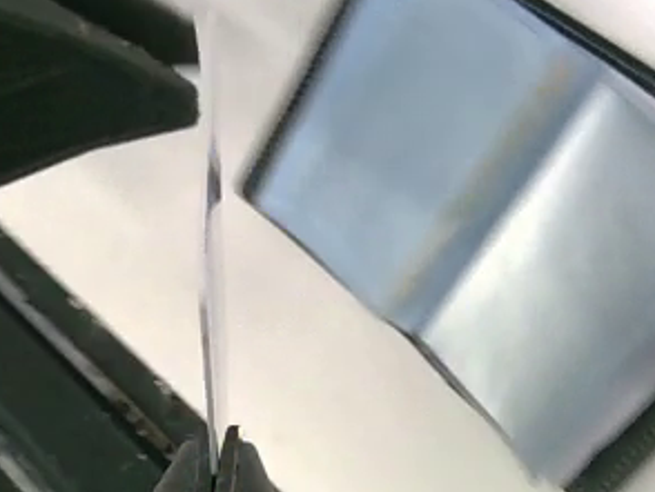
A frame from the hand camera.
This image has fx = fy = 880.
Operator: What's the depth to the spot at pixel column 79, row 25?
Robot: Around 20.4 cm
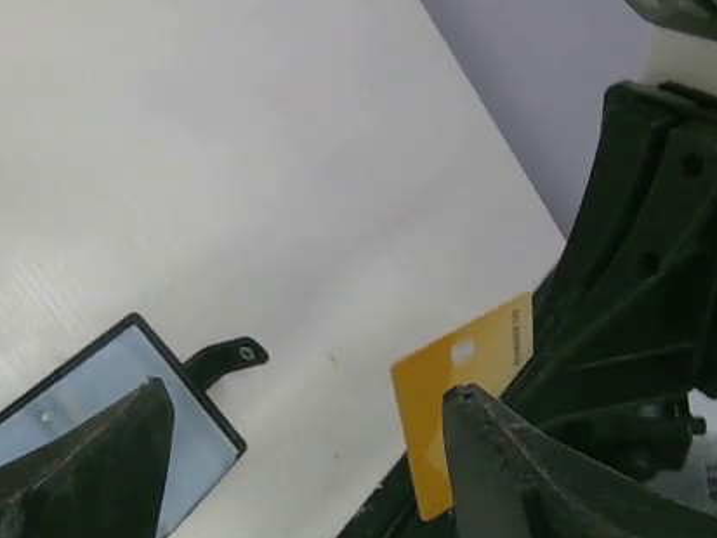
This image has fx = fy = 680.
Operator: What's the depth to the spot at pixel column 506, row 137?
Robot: Around 78.0 cm
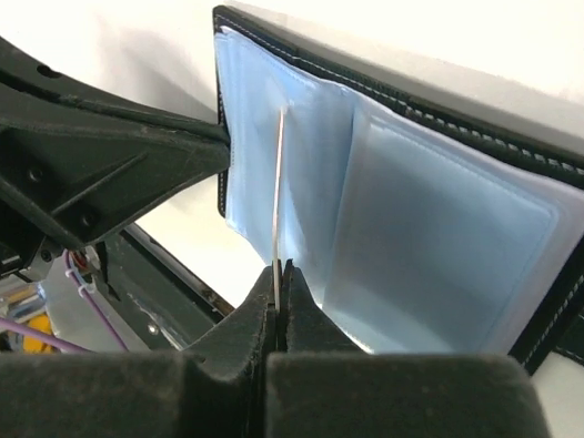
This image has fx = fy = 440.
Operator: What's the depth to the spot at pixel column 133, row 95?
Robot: Around 26.0 cm
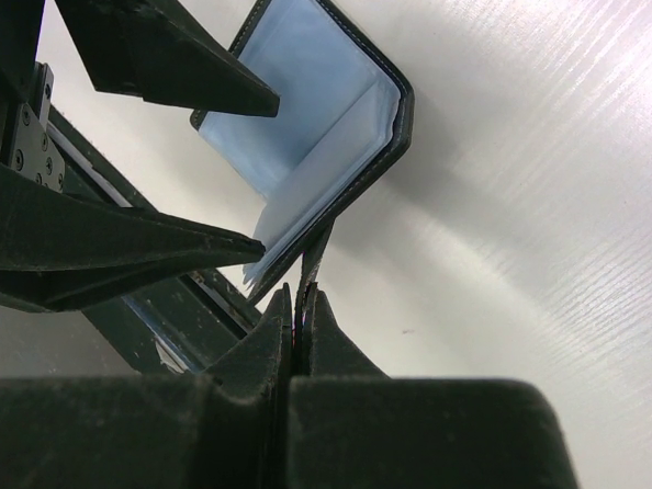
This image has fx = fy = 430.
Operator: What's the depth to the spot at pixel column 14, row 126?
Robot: Around 12.5 cm
